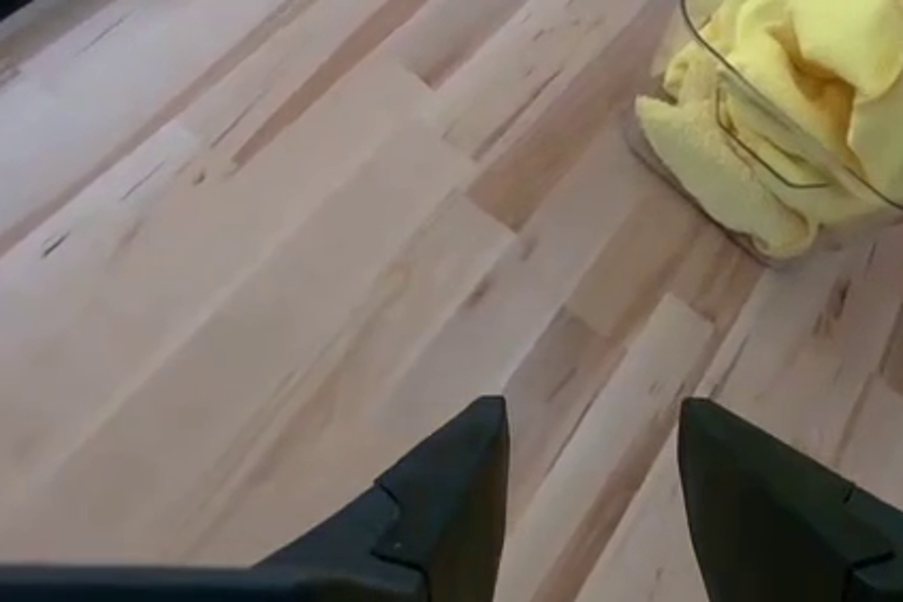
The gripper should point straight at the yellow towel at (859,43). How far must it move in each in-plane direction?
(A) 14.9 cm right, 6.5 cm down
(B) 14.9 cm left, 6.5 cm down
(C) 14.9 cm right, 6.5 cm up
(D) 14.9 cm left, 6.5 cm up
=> (C) 14.9 cm right, 6.5 cm up
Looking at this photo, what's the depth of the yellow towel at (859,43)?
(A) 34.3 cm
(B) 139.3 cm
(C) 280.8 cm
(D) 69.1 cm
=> (A) 34.3 cm
